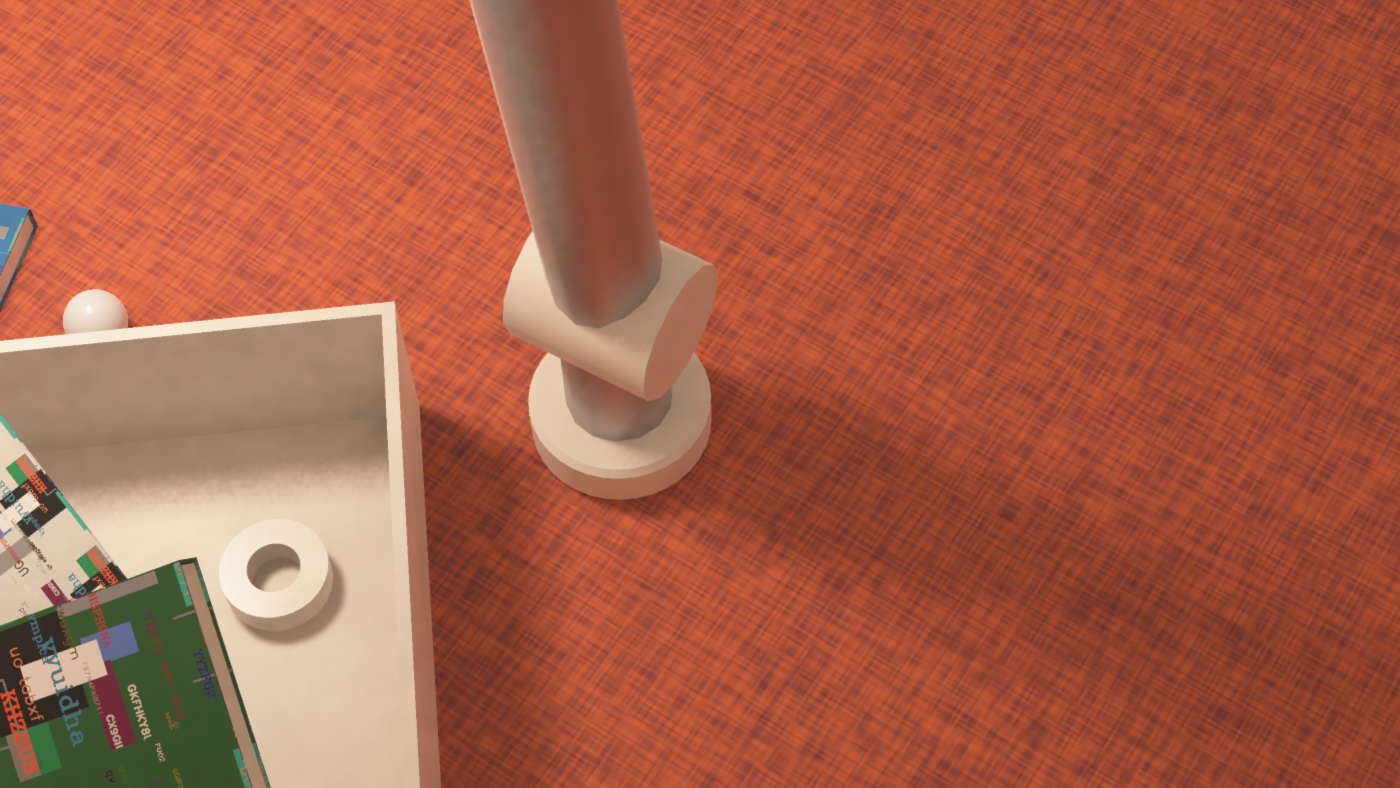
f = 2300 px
I need the actual distance from the ball at [94, 313] to point [1184, 293], not the on-screen one. Report lengths in meters. around 0.7 m
I need the actual distance from point [1356, 331] to point [405, 451], not the on-screen one. Report lengths in meters. around 0.6 m
I need the actual distance from point [1068, 493] to point [898, 446], not the on-screen one. Report lengths in meters. around 0.1 m
I need the actual distance from point [912, 629] to point [141, 566], not the on-screen one. Report lengths in meters. around 0.5 m
How far is the ball at [94, 313] from me, looking through this camera? Report lengths in meters. around 1.4 m
Less than 2.9 m from the camera: is that where point [1184, 293] is? (yes/no) yes
How far off is point [405, 451] from whoever took this picture? Report lengths in meters. around 1.3 m
